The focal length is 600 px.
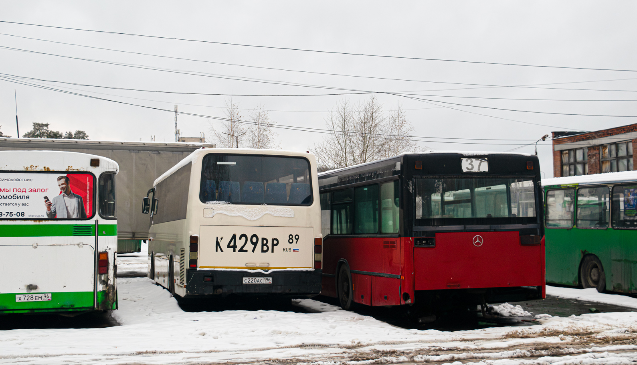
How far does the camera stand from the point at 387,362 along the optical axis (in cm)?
671

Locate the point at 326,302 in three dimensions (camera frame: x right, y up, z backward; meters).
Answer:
(0.17, -2.66, -13.38)

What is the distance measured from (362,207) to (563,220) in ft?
22.1

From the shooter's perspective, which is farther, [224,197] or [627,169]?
[627,169]

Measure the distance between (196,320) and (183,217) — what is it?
83.6 inches

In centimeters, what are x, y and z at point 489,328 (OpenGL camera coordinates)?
(255, -217, -897)

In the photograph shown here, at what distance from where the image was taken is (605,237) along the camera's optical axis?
13781mm

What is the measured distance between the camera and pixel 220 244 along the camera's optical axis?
10.2 meters

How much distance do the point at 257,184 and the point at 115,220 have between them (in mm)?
2414

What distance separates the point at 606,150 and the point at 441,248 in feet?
116

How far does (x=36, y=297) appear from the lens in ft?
29.5

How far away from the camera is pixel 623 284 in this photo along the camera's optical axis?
1321 centimetres

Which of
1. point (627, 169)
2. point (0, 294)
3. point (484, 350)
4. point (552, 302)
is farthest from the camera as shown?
point (627, 169)

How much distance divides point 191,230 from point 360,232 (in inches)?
121

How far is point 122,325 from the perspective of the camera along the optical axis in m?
9.52

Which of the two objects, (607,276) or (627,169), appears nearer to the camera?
(607,276)

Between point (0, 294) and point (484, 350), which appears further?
point (0, 294)

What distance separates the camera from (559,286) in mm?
15672

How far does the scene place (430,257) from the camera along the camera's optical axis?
9.23 metres

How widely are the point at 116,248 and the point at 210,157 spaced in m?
2.15

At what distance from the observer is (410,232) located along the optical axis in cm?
922

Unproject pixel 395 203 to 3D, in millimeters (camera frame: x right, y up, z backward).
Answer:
(1231, -330, -9633)

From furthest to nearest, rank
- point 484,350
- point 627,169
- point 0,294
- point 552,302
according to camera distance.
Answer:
point 627,169 > point 552,302 > point 0,294 > point 484,350
